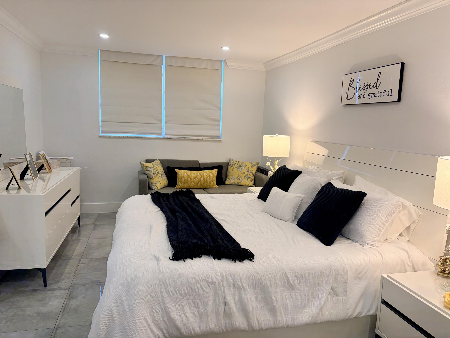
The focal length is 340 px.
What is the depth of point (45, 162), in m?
3.898
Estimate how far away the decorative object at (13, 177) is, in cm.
306.7
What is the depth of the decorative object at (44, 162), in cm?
396.1
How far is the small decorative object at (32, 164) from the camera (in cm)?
354.3
